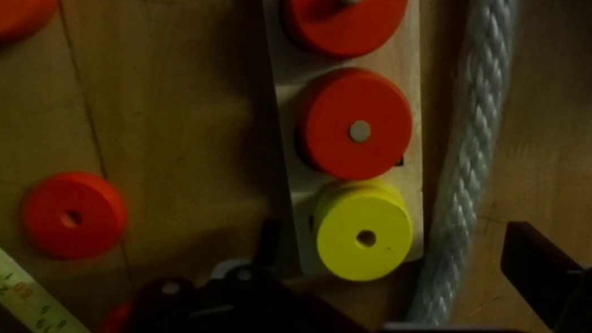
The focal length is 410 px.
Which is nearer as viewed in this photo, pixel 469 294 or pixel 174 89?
pixel 174 89

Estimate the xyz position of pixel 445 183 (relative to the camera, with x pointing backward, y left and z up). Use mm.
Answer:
(-167, -62, -7)

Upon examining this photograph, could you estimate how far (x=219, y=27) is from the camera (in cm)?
15.5

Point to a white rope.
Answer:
(482,116)

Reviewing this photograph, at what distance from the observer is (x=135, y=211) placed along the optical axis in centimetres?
17.7

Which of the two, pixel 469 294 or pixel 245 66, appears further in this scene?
pixel 469 294

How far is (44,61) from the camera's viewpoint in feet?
0.518

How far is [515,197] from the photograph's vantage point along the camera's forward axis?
7.09 inches

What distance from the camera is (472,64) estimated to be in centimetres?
15.0

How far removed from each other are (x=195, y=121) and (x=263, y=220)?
2.00 inches

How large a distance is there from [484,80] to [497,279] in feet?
0.334

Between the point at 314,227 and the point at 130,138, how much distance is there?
0.081 metres

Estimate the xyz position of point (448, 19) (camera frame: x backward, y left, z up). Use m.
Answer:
(-0.154, -0.058, 0.056)

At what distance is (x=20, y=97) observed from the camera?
16.2cm

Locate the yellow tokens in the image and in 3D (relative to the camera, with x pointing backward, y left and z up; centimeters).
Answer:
[364, 259], at (-15.2, -2.6, -3.5)

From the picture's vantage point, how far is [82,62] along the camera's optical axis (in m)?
0.158

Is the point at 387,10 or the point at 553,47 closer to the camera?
the point at 387,10

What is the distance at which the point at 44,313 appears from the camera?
183 mm

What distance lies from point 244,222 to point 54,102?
0.284 ft

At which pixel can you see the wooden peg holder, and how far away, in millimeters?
(413,184), 163 millimeters
